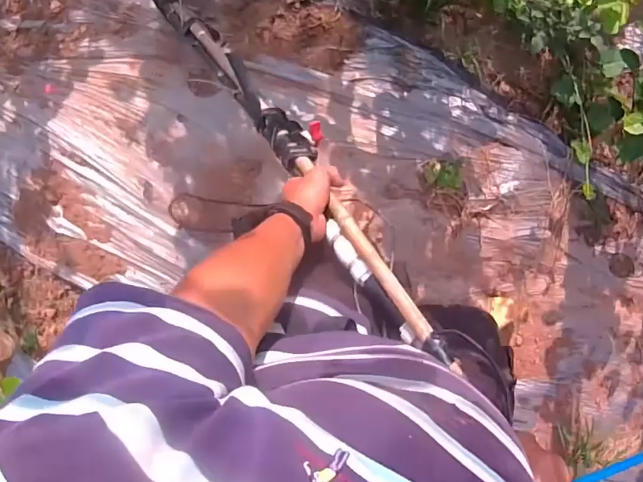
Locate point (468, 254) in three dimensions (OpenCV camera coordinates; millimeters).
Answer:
(400, 40, 1310)

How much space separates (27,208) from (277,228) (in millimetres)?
1067

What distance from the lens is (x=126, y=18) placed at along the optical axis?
1.285 meters

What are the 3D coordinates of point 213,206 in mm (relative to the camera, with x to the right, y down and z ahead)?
(-281, -88, 1273)

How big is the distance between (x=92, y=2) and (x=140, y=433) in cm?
149.7

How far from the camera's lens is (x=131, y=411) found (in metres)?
0.193

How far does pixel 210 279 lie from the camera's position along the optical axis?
416 millimetres

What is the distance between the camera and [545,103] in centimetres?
128.7

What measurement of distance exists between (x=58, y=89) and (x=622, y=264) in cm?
177.4

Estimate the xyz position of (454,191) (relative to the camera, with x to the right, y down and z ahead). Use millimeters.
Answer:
(352, -126, 1274)

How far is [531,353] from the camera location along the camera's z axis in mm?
1374

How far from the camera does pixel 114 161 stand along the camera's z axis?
126.8 centimetres

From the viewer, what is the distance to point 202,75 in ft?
4.146

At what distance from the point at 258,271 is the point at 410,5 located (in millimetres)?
1077

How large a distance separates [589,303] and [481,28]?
0.866 m

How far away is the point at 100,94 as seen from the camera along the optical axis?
4.176 feet

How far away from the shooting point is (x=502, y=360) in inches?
31.47
